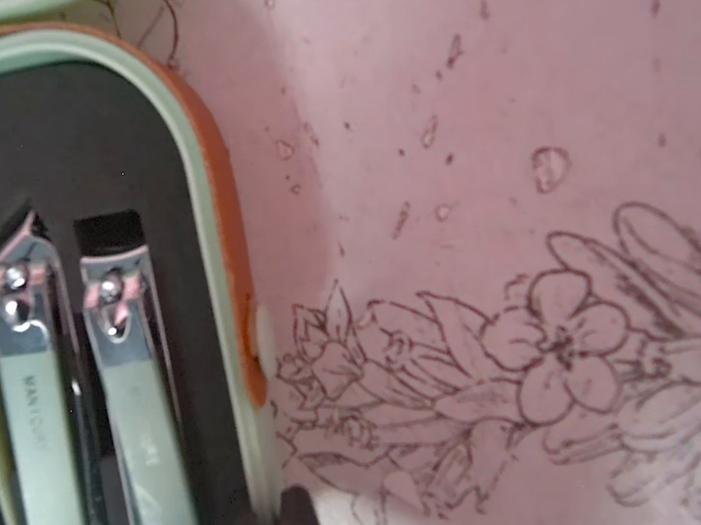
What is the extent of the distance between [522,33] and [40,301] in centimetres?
8.8

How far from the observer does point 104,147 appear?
0.289ft

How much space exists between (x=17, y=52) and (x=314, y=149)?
0.051 m

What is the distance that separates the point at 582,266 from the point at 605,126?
0.020m

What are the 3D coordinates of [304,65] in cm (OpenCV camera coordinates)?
(-0.9, -3.3, 9.5)

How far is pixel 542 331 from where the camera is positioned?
96 millimetres

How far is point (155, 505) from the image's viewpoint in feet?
0.318

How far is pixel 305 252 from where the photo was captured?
0.102 m

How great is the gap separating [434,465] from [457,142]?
53mm

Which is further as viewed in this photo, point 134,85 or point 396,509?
point 396,509

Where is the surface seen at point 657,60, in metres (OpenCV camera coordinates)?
(0.043, -0.028, 0.085)

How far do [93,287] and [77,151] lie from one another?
0.022 meters

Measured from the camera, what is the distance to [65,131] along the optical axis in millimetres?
87

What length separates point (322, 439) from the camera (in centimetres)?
10.8

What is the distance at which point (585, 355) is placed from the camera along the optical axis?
0.095 metres

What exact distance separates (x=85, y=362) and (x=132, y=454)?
0.67 inches

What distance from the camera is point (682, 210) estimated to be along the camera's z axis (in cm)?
8.8

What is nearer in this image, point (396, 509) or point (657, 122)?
point (657, 122)

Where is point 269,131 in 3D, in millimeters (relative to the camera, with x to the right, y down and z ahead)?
(-15, -23, 98)

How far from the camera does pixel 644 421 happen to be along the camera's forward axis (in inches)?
3.76
